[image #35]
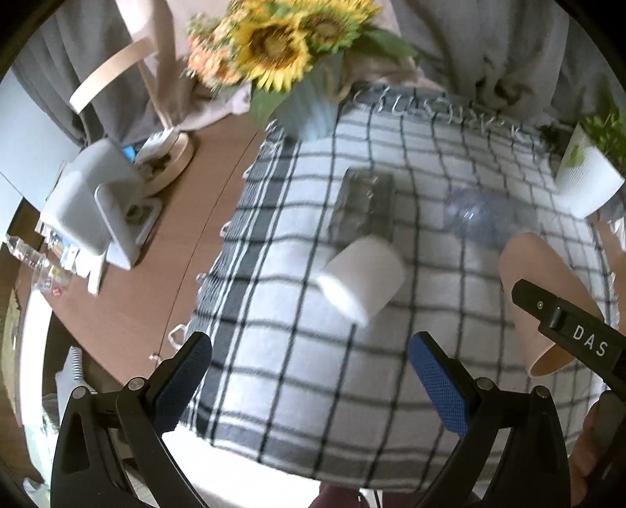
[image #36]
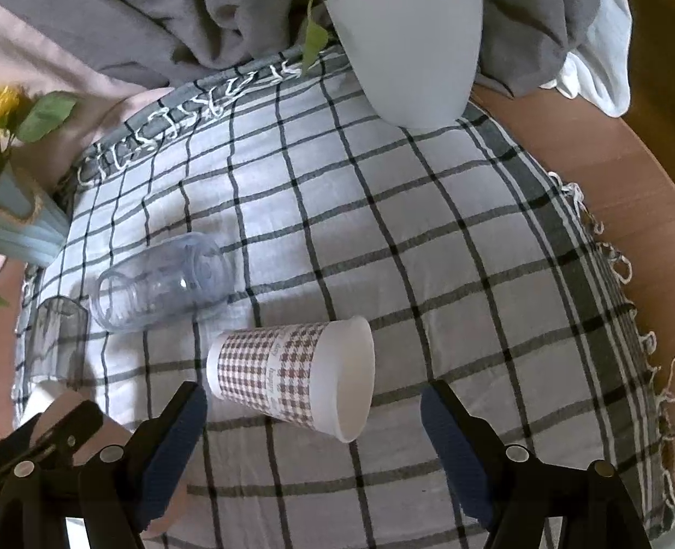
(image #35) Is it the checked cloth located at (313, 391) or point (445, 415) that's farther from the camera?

The checked cloth located at (313, 391)

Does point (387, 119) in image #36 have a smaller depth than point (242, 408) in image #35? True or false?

False

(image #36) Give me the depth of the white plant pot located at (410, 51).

Around 22.0 centimetres

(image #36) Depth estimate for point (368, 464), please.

Around 19.0 centimetres

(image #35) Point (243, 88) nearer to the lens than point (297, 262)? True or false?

False

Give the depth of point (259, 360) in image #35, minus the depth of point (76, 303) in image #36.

-5.1 centimetres

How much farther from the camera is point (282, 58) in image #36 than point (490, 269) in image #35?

13.0 centimetres

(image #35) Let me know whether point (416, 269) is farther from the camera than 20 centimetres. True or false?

True

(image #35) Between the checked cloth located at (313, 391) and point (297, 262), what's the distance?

Around 14.2 centimetres

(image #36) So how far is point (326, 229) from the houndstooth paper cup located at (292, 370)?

Around 14.1 centimetres

